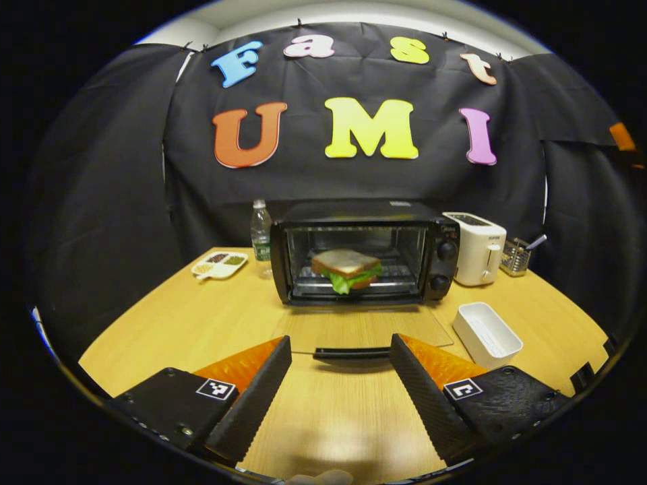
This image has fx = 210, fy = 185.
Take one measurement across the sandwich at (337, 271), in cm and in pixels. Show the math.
Real span: about 13.9 cm
Edges: (313, 271), (381, 271)
Apparent span = 381 - 313 = 68 px
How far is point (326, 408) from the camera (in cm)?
18.9
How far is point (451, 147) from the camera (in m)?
0.661
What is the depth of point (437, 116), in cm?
63.1
